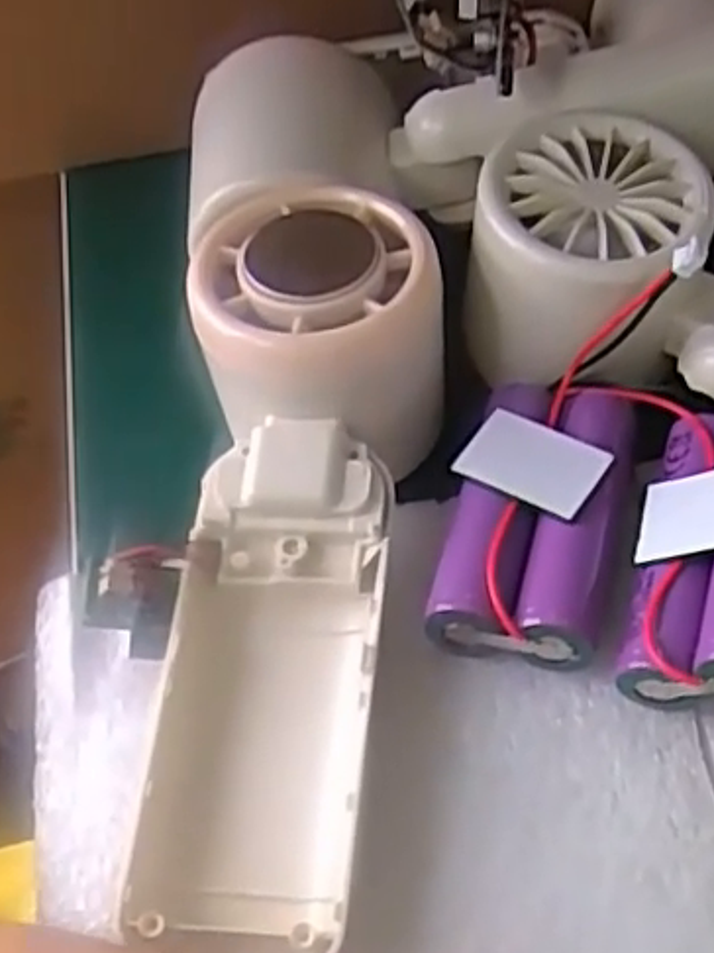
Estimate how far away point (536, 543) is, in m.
0.237
